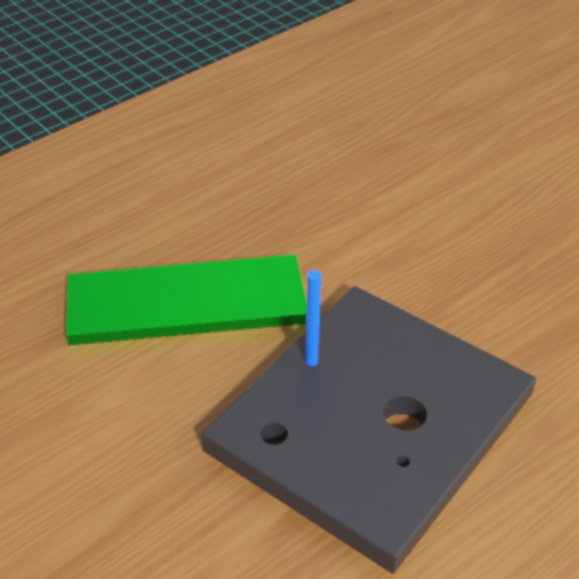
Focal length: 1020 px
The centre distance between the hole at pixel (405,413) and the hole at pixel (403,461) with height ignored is 2.0 cm.
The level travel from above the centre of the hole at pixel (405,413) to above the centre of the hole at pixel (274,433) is 4.5 cm.
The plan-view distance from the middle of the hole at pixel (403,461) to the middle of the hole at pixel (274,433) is 4.4 cm.
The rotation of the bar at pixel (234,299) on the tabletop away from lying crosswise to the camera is 8°.
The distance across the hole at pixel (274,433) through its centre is 0.9 cm.
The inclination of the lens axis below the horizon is 44°.
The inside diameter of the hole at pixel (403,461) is 0.4 cm.
